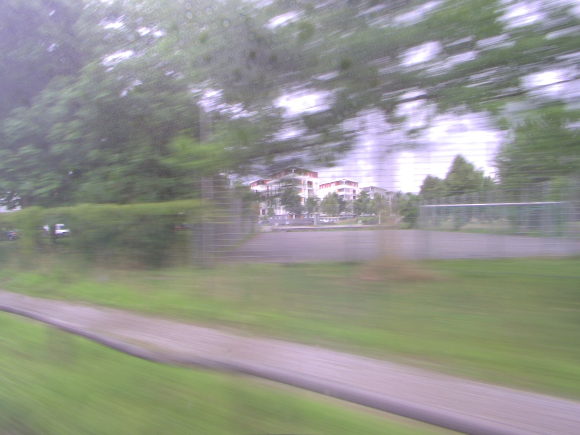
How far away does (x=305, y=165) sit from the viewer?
8350 millimetres

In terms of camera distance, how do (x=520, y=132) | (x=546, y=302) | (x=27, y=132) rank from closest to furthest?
(x=520, y=132)
(x=546, y=302)
(x=27, y=132)

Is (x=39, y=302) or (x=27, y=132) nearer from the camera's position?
(x=39, y=302)

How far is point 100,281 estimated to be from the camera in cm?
775

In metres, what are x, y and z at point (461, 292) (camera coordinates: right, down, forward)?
(3.41, 1.43, 7.13)

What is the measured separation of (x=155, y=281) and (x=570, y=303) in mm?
8662

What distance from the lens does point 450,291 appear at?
7171mm

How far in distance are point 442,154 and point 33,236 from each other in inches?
504

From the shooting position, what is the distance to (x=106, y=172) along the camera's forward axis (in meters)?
12.6

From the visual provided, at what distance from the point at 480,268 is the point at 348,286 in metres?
5.71

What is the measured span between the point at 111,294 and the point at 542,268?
11423 mm

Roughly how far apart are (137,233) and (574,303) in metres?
10.7

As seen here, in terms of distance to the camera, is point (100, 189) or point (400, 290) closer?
point (400, 290)

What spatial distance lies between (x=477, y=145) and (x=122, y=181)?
40.2 ft

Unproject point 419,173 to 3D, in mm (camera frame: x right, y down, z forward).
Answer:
(4522, -1465, 12589)

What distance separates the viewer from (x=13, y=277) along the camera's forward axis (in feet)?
30.7

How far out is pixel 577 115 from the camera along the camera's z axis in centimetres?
563

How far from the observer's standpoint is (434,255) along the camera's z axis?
12.8m

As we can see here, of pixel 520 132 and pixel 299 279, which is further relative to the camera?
pixel 299 279

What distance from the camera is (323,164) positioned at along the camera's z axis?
11677 millimetres

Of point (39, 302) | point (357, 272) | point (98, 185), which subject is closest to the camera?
point (39, 302)

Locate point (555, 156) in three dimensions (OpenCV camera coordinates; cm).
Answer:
(520, -114, 710)

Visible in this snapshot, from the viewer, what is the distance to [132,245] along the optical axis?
39.7ft
